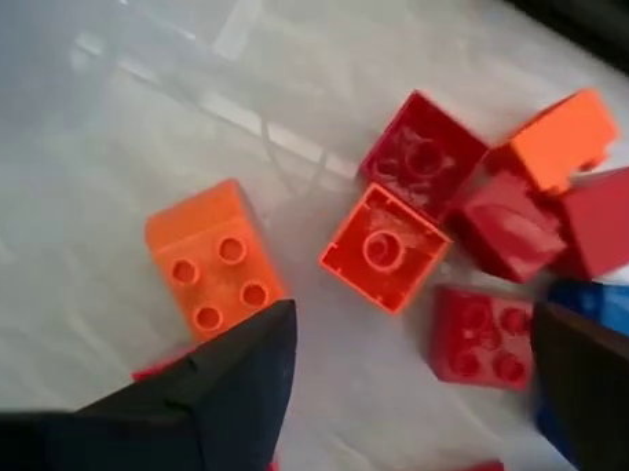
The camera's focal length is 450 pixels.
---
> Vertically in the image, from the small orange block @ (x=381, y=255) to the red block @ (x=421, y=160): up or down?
Up.
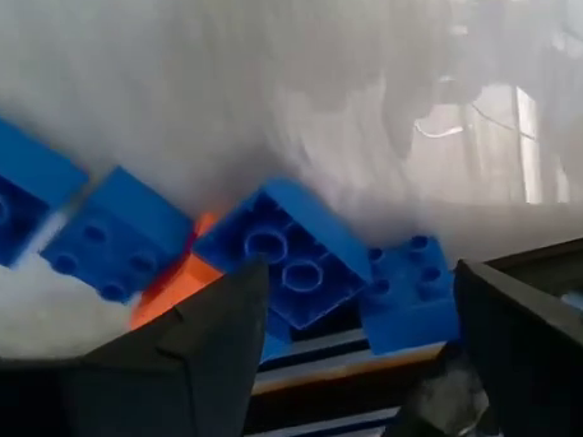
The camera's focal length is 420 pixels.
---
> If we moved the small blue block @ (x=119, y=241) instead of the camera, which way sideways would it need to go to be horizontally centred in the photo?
Right.
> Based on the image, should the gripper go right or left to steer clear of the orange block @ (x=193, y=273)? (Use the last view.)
Right.
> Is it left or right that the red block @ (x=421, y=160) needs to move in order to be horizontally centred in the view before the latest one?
Left.
